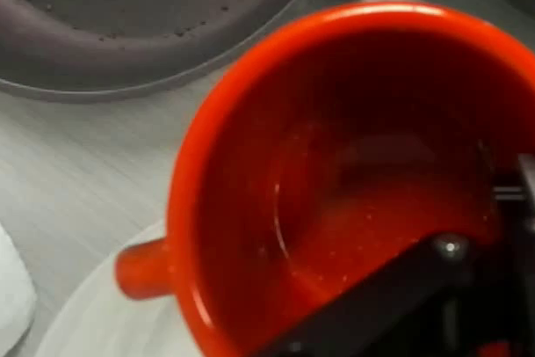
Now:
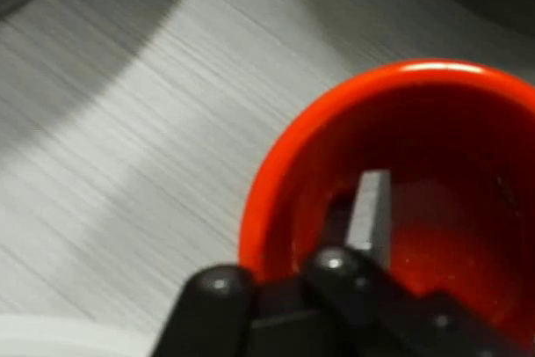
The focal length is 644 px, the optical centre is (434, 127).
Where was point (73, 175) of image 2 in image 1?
hidden
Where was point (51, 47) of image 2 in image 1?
hidden
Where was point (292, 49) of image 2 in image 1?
hidden
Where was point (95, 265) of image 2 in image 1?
hidden
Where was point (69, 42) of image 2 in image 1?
hidden
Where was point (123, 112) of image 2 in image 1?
hidden
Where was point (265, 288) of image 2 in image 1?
on the gripper
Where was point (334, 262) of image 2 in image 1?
on the gripper
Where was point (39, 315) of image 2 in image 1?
hidden
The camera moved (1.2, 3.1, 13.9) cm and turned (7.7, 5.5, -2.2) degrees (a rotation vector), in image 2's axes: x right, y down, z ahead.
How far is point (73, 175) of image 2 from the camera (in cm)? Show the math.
Match in image 1: hidden, so can't triangulate
Depth by eye ≈ 23.2 cm
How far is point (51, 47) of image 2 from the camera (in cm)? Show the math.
Match in image 1: hidden, so can't triangulate
Depth by eye ≈ 23.9 cm
